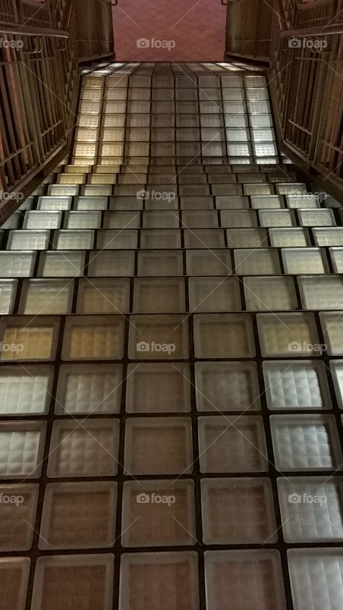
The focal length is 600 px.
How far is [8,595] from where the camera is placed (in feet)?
5.15

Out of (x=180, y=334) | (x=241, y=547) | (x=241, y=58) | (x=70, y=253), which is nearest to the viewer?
(x=241, y=547)

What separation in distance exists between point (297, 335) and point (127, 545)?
0.91 m

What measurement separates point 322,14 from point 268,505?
3.63 m

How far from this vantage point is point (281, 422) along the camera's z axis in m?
1.87

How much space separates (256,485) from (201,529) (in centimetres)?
21

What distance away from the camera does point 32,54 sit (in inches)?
142

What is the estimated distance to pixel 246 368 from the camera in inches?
79.7

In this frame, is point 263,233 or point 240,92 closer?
point 263,233

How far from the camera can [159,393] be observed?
1.96 m

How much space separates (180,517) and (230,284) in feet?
3.21

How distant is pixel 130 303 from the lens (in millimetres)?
2292

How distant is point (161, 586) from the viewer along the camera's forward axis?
158 centimetres

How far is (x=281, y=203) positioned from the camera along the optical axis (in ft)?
11.3

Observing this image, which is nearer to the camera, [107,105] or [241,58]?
[107,105]

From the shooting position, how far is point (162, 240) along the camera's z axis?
2.81 meters

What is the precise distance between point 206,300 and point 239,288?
14 centimetres

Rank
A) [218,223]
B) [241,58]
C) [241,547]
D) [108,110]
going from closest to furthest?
[241,547] < [218,223] < [108,110] < [241,58]

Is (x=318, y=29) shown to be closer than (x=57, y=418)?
No

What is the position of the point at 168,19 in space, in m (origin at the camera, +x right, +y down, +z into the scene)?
(-0.03, -3.82, 8.01)

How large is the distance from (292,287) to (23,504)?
1260mm

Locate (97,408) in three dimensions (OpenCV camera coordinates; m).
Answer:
(-0.23, 0.33, 1.92)

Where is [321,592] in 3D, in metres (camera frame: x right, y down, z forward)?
(0.39, 0.75, 1.54)
